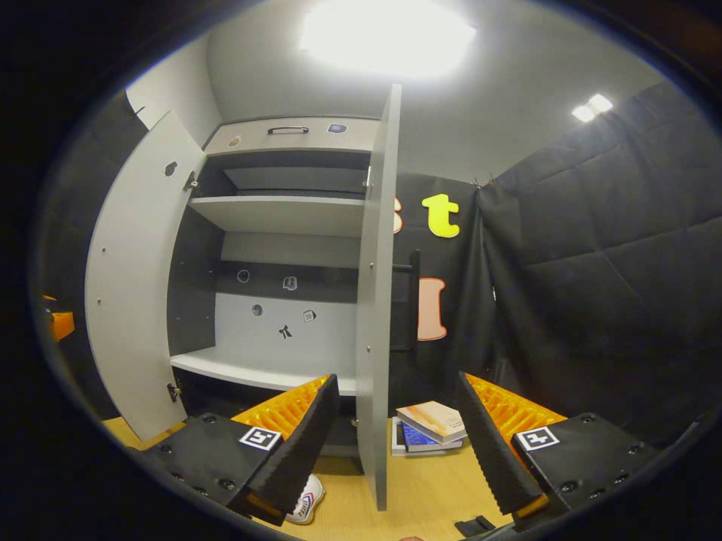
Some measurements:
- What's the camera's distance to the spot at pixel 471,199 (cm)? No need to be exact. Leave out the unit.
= 123
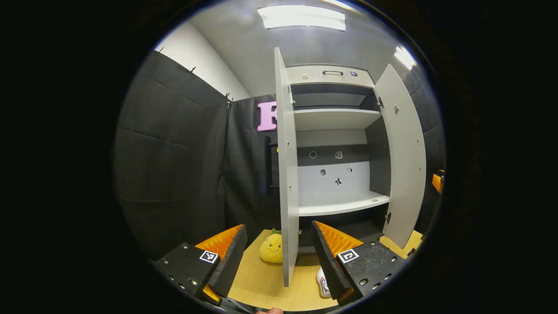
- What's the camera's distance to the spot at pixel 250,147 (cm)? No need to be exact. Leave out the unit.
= 113
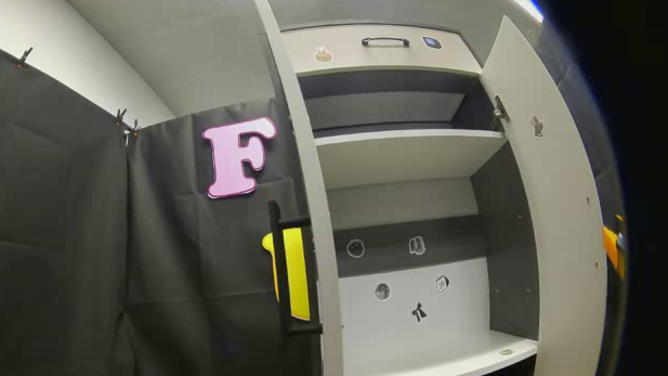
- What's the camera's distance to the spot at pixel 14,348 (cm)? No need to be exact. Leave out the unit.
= 50
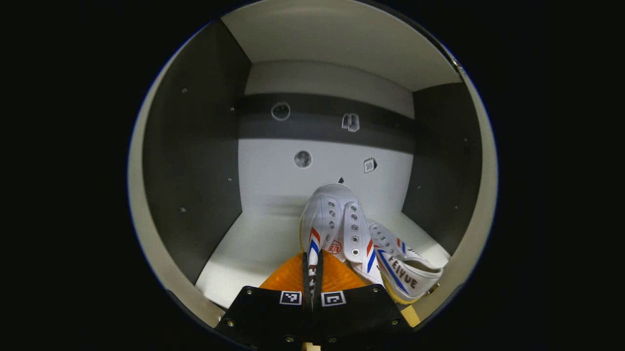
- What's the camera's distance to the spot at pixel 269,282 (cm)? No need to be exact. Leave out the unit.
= 8
